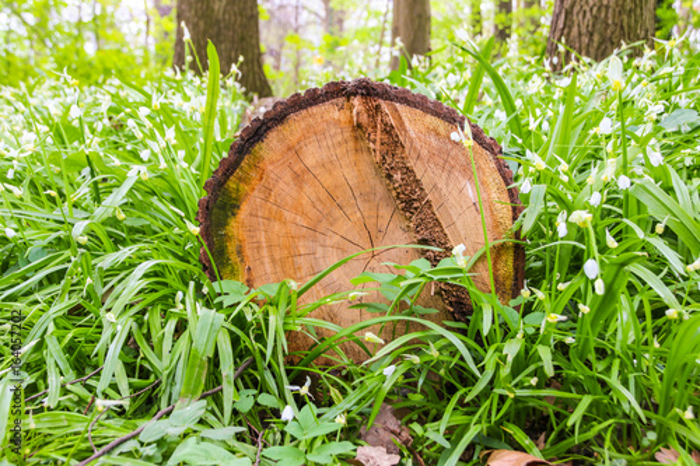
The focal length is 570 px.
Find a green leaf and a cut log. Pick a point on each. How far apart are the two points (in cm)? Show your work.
Green leaf: pixel (210, 112), depth ~ 73.4 cm
Cut log: pixel (357, 199), depth ~ 67.3 cm
Offset in the image plane ~ 22.1 cm
Depth offset = 73.4 - 67.3 = 6.1 cm
Straight-line distance = sqrt(offset in the image plane**2 + depth offset**2) = sqrt(22.1**2 + 6.1**2) = 22.9 cm
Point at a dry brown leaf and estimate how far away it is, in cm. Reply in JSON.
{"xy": [513, 459], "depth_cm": 52.3}
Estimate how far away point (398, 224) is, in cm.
67.2
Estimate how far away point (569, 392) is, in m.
0.574
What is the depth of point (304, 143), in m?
0.661
